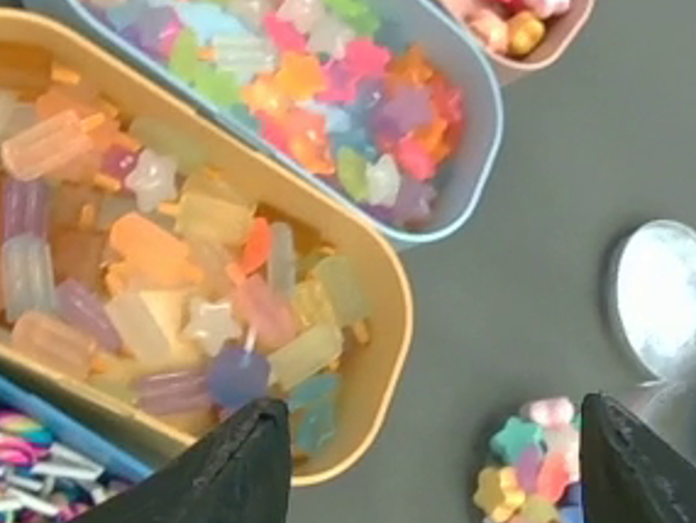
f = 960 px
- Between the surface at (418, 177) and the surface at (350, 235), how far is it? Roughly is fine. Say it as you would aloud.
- fifty-three millimetres
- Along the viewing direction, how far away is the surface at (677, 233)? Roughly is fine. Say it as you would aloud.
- four hundred ninety-seven millimetres
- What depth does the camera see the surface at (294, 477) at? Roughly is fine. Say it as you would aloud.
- three hundred thirty millimetres
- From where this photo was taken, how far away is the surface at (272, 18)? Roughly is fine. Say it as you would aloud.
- three hundred eighty-six millimetres
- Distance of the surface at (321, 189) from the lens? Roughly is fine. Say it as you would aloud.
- three hundred fifty-four millimetres
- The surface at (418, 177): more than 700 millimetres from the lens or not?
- no
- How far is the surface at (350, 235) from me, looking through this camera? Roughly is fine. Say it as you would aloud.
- three hundred sixty-one millimetres
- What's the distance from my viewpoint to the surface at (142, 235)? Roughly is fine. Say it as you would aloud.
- three hundred thirty-eight millimetres
